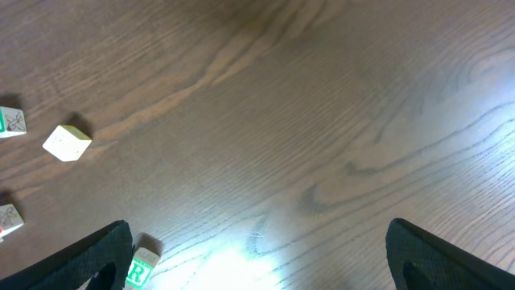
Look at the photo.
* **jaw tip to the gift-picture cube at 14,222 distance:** 357 millimetres
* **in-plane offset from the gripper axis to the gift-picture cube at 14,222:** left 284 millimetres, down 140 millimetres
